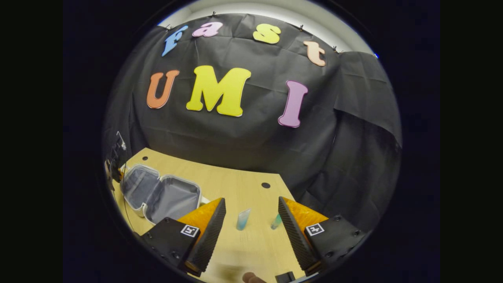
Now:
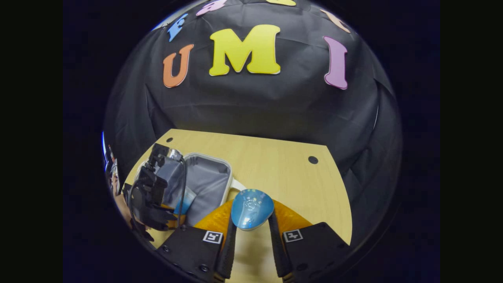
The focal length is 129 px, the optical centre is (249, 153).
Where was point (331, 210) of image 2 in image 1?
hidden
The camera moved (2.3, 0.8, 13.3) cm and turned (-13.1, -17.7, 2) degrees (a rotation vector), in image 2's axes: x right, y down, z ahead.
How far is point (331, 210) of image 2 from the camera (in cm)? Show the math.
In image 1: hidden, so can't triangulate
Depth ≈ 34.3 cm
